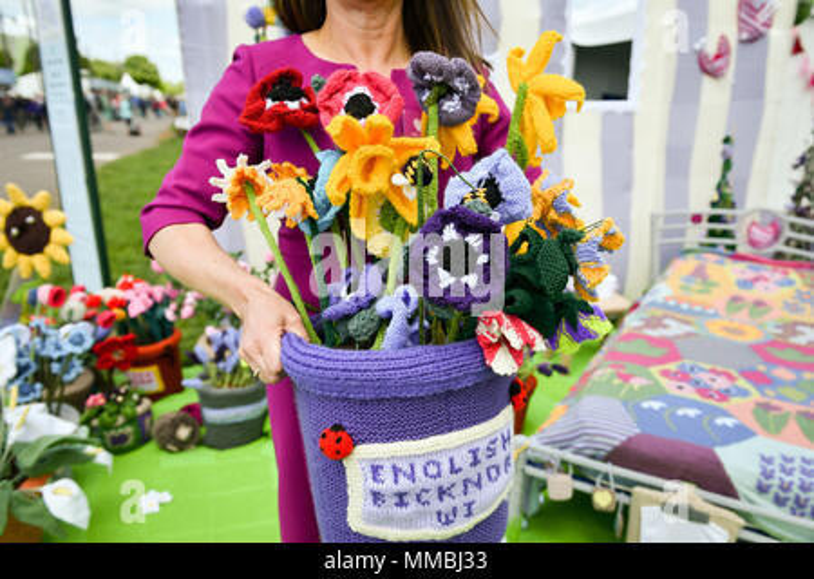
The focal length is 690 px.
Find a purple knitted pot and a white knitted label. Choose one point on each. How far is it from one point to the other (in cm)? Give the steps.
Purple knitted pot: pixel (406, 442), depth ~ 77.4 cm
White knitted label: pixel (431, 482), depth ~ 78.7 cm
Gap across the image ~ 5.6 cm
Depth gap = 78.7 - 77.4 = 1.3 cm
Straight-line distance = sqrt(gap across the image**2 + depth gap**2) = sqrt(5.6**2 + 1.3**2) = 5.7 cm
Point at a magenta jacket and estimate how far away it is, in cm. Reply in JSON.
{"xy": [275, 147], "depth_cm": 101.1}
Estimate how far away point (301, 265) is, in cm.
106.3
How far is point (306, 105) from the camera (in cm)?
82.3
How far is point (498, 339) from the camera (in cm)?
74.6
